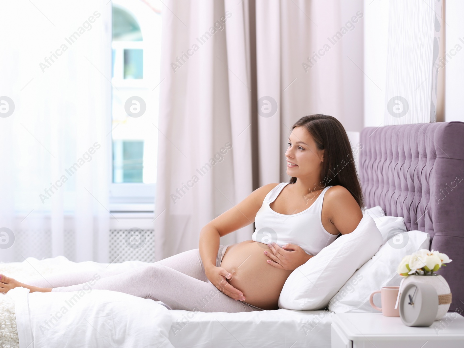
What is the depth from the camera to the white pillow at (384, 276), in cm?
329.7
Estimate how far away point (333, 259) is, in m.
3.334
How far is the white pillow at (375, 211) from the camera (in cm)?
379.0
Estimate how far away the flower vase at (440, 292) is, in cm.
310.0
